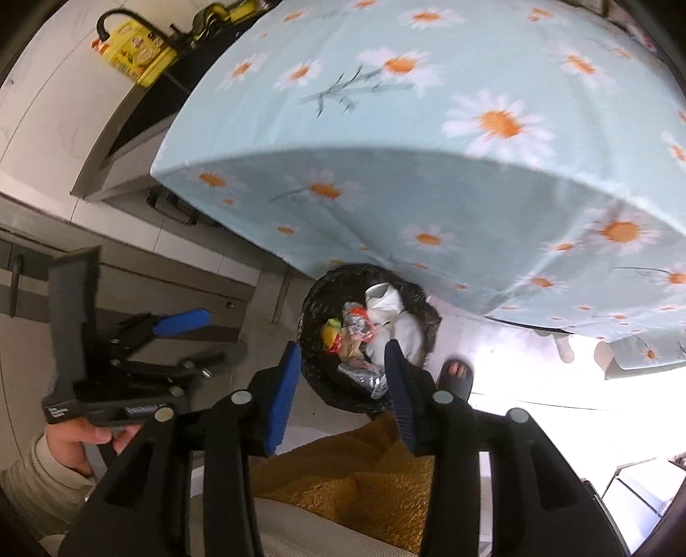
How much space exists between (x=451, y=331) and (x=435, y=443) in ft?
2.940

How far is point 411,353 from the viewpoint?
0.432 meters

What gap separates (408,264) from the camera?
12.60 inches

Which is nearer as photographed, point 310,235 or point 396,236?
point 396,236

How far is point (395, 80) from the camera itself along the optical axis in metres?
0.115

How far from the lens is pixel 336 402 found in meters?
0.410

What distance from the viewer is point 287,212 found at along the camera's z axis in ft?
0.823

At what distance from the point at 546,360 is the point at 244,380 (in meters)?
1.272

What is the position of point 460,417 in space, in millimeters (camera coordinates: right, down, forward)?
(36, 40, 66)

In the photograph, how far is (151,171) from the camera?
0.200 metres

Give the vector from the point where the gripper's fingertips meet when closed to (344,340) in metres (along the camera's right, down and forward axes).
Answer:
(0.007, 0.073, 0.375)

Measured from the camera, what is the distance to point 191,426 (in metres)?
0.067

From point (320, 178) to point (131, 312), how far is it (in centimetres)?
79.0

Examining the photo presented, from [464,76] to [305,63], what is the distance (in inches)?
4.74

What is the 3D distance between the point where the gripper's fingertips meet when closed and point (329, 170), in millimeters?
107

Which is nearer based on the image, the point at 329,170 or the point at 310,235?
the point at 329,170

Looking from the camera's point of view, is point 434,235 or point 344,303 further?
point 344,303

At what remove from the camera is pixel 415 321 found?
1.440 feet

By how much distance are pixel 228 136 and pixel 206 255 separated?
804mm

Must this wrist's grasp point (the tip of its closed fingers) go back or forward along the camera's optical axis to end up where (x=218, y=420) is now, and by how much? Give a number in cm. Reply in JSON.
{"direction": "back", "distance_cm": 6.3}

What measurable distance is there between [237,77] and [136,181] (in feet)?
0.560

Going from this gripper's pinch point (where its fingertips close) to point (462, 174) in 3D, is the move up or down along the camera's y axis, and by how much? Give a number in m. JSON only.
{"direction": "up", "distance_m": 0.091}

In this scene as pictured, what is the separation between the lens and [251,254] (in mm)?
1054

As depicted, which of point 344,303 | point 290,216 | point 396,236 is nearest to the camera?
point 396,236

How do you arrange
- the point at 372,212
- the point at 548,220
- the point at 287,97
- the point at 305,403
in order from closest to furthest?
the point at 548,220, the point at 287,97, the point at 372,212, the point at 305,403

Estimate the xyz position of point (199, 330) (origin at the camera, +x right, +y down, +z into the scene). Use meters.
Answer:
(-0.541, 0.177, 0.897)

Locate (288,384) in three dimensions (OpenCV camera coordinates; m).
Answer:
(-0.020, 0.038, 0.094)
